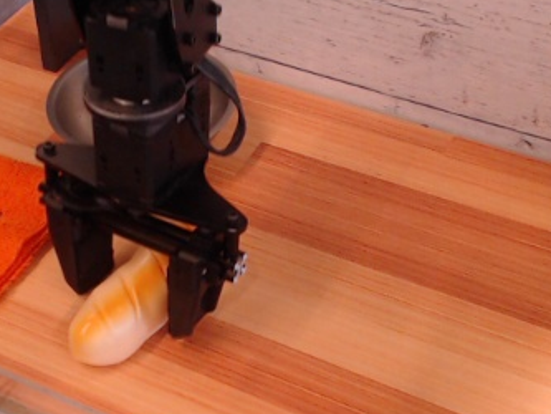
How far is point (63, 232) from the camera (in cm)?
43.9
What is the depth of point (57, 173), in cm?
44.1
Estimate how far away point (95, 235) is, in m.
0.456
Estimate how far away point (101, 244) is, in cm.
46.4
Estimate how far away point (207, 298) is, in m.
0.450
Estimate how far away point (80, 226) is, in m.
0.441
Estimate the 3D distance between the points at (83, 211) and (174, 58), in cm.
9.4
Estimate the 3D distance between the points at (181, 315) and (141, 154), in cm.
7.6
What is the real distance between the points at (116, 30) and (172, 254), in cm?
9.6
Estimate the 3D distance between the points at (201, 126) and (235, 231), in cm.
5.1
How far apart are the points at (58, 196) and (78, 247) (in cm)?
2.6
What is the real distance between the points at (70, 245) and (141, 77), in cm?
10.1
